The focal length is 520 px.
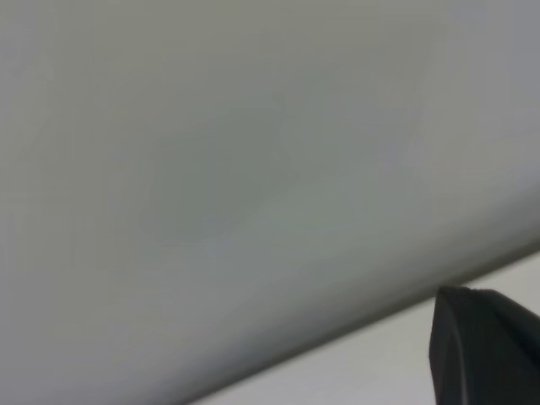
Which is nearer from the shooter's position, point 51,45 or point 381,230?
point 51,45

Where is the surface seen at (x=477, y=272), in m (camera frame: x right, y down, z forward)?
(0.257, 0.082, 0.662)

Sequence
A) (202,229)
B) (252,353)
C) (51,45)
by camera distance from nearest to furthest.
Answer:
1. (51,45)
2. (202,229)
3. (252,353)

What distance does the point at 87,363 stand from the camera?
58.5 cm

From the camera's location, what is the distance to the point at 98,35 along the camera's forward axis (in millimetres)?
365

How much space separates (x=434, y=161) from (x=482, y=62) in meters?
0.104

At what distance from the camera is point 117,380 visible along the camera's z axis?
628 mm

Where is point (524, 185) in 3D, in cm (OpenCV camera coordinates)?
(28.6, -2.7, 60.1)

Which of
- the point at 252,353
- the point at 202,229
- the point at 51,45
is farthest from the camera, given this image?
the point at 252,353

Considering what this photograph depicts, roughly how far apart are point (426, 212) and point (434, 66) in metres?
0.182

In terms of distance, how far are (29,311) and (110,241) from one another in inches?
4.57

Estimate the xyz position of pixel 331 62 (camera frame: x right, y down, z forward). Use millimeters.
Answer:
(45, -119, 419)

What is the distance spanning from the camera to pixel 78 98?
380mm

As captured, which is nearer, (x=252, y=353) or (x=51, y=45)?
(x=51, y=45)

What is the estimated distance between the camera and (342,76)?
1.404ft

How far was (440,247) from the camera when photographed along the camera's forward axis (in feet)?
2.075

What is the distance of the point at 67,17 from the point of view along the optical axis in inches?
13.84

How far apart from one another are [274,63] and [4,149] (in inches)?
8.37

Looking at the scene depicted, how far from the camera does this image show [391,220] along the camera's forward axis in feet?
1.876

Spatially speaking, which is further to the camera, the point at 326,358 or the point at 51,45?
the point at 326,358

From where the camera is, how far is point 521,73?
0.494m

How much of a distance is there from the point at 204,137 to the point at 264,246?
0.156 metres

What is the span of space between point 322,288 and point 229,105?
29.0 cm
